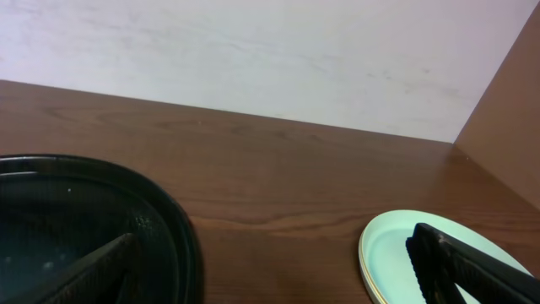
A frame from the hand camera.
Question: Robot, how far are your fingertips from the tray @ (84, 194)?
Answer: 307 millimeters.

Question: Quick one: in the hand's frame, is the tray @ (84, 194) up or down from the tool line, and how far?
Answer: 106 millimeters down.

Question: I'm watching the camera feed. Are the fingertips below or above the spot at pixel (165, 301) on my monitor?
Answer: Above.

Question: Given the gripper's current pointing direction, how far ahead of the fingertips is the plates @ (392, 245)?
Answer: 182 millimeters.

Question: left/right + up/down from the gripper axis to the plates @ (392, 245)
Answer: 151 millimeters to the right, then 170 millimeters down.

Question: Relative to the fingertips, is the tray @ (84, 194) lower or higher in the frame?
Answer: Higher.

